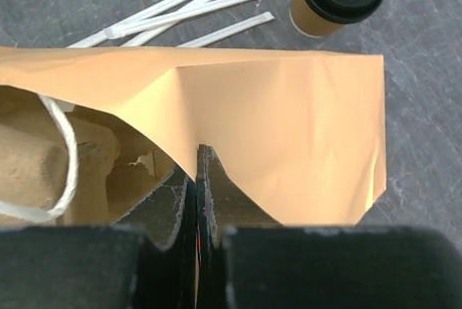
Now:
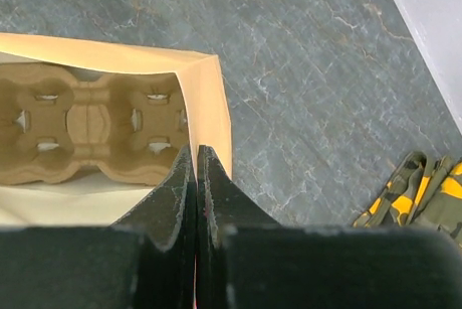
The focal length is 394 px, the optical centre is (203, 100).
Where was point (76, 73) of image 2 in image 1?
hidden
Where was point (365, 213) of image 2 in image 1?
out of view
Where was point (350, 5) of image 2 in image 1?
out of view
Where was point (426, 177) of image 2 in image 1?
out of view
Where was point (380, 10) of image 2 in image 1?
out of view
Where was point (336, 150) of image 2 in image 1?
out of view
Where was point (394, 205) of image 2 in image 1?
out of view
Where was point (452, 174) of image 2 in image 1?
out of view
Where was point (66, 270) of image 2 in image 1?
on the gripper
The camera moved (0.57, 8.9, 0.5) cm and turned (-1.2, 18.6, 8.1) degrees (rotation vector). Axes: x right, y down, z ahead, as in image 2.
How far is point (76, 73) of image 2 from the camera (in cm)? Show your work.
Same point in image 1: hidden, so can't triangulate
Depth by eye ≈ 34.5 cm
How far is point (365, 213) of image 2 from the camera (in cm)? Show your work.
Same point in image 1: out of view, so can't triangulate
Depth by eye ≈ 52.8 cm
